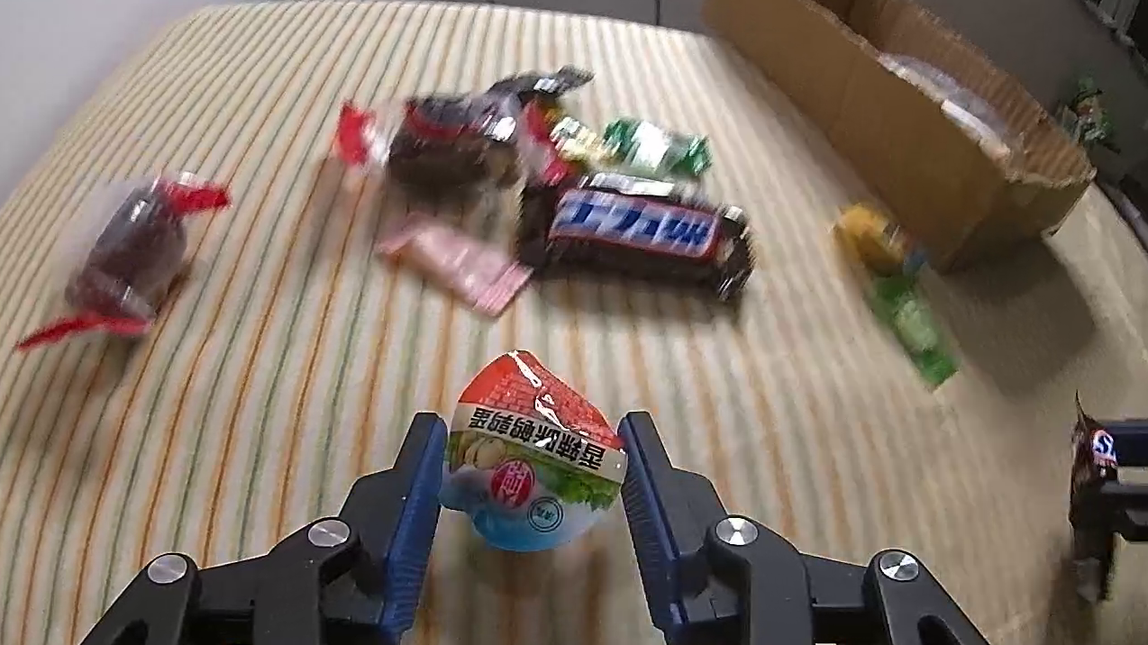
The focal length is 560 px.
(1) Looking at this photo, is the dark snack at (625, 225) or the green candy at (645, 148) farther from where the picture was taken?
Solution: The green candy
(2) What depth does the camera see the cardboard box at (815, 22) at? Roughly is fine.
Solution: 24 cm
